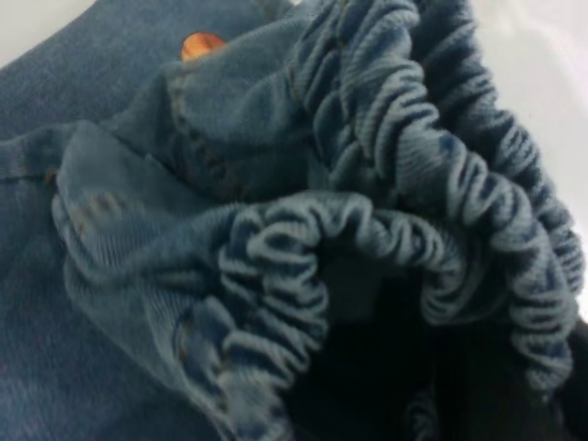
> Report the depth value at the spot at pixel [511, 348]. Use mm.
109 mm
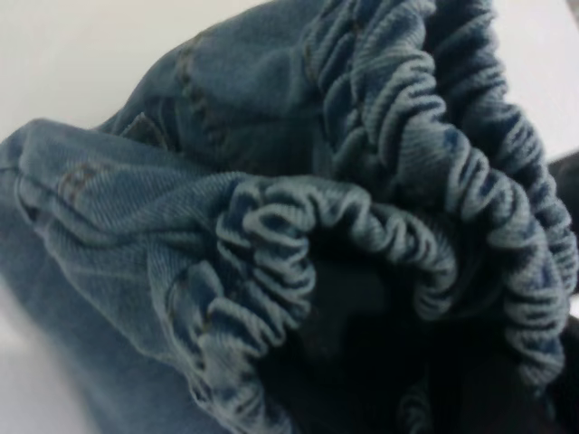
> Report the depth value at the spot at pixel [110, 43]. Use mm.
372 mm
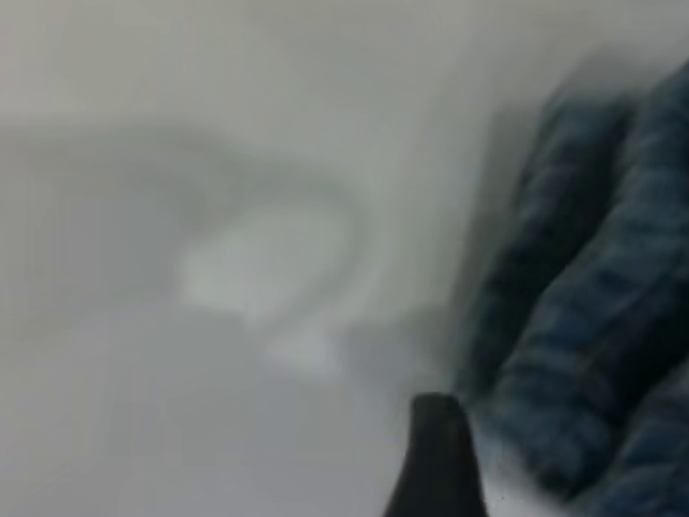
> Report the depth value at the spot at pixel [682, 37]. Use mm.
235 mm
